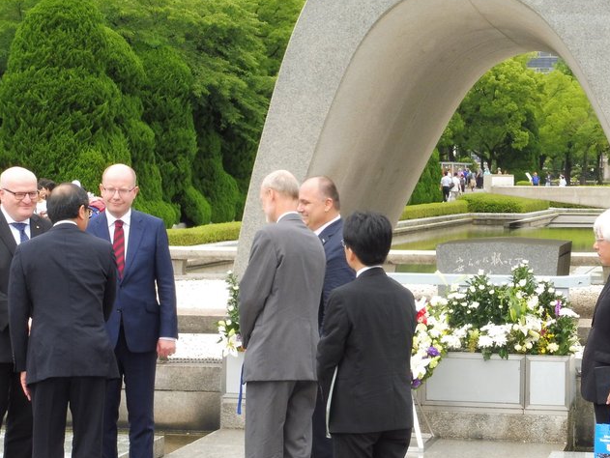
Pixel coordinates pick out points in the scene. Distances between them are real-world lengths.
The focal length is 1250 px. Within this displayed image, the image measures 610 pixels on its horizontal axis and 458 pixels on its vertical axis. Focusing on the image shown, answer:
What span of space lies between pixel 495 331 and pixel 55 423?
12.2 feet

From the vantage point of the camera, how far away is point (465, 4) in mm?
11317

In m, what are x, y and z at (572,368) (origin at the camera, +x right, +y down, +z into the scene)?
(1.94, 1.01, 9.03)

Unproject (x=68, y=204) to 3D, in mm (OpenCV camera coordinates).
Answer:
(-1154, -120, 6109)

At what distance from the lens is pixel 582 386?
5935 millimetres

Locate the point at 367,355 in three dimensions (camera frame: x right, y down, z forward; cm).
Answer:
(26, 51, 508)

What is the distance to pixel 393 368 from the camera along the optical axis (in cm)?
511

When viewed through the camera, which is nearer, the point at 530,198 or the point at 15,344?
the point at 15,344

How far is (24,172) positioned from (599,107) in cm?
534

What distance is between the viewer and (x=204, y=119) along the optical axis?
34826 millimetres

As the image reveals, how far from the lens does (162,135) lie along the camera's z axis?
103 feet

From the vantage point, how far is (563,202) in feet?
183

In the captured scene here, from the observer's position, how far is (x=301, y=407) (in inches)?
239

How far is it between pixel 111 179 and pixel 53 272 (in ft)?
3.11

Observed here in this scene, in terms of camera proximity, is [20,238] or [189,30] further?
[189,30]

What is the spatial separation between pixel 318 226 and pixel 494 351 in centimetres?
278

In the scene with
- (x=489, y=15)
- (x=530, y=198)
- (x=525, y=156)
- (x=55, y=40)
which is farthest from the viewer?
(x=525, y=156)

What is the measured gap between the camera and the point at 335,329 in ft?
16.7

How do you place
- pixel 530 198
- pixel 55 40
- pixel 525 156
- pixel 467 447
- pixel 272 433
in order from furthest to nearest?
pixel 525 156 → pixel 530 198 → pixel 55 40 → pixel 467 447 → pixel 272 433

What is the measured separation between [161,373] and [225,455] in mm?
1439

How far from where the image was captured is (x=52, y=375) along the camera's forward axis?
5928mm

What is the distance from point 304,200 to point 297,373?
1.01 metres

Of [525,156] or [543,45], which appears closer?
[543,45]
